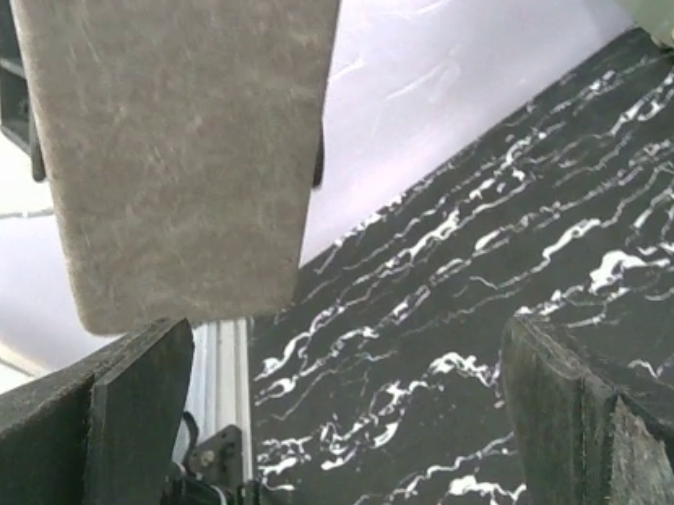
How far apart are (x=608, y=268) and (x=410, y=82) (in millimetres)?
304

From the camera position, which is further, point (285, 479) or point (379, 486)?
point (285, 479)

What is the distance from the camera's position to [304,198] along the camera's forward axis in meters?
0.178

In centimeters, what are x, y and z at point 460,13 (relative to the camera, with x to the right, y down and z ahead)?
(12.4, -24.0, 63.6)

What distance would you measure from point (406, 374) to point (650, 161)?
267 millimetres

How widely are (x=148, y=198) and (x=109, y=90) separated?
3.2 centimetres

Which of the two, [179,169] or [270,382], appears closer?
[179,169]

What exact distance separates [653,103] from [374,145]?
288 mm

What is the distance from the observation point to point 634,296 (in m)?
0.446

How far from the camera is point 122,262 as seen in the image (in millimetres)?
176

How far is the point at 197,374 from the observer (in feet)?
0.417

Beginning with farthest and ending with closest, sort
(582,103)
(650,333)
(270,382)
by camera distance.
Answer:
1. (270,382)
2. (582,103)
3. (650,333)

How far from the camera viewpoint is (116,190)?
0.521 feet

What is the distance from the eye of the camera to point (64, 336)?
0.826 m

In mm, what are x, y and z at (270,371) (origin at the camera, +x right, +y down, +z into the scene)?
(-69, 123, 671)

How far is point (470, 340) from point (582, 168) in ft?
0.609

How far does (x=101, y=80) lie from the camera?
0.137 m

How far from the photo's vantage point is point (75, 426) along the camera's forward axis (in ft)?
0.291

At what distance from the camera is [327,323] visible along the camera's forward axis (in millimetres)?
658

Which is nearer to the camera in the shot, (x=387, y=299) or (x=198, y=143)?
(x=198, y=143)

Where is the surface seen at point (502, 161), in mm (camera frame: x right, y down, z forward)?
(166, -91, 635)

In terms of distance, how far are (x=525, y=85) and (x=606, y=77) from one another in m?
0.089

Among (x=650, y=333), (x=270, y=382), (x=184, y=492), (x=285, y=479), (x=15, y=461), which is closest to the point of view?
(x=15, y=461)
